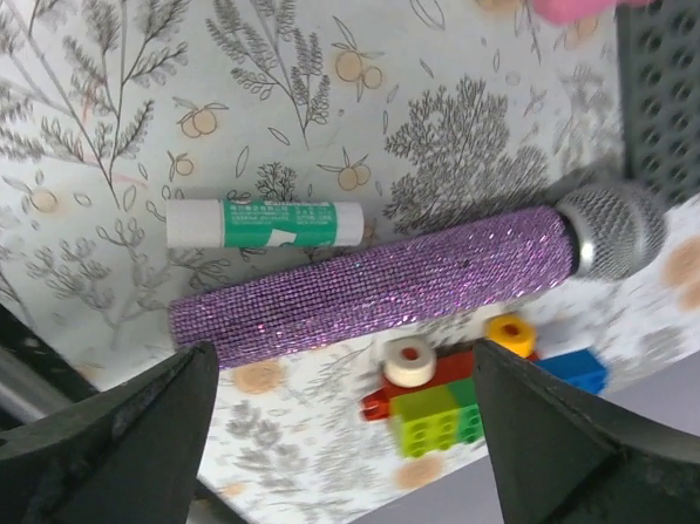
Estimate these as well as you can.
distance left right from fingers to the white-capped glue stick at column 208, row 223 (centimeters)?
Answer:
5.4 cm to the left
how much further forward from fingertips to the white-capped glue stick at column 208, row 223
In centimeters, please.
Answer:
Approximately 6.7 cm
